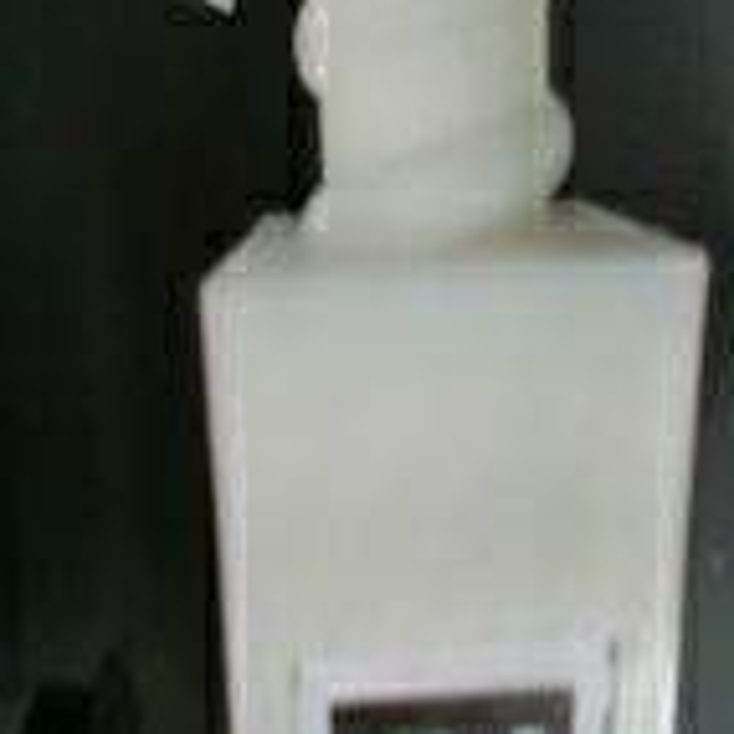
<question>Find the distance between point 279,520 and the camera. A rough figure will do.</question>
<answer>approx. 6 centimetres</answer>
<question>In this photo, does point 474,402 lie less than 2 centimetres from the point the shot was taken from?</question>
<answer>nope</answer>
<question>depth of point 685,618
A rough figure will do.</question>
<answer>approx. 11 centimetres</answer>
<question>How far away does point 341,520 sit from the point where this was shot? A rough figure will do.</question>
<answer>approx. 6 centimetres</answer>
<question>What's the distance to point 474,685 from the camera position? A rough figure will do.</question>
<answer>approx. 7 centimetres</answer>
